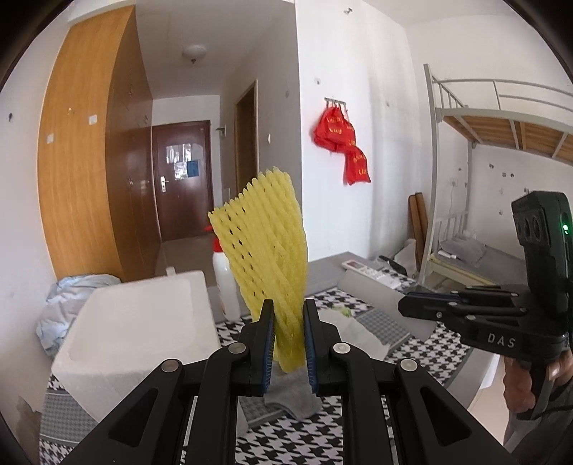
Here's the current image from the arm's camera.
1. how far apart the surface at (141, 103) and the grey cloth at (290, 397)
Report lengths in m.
approximately 2.96 m
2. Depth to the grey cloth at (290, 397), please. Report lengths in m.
approximately 0.24 m
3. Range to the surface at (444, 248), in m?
approximately 1.36 m
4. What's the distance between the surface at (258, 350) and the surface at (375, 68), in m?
approximately 2.32 m
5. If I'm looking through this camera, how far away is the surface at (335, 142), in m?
approximately 1.34 m
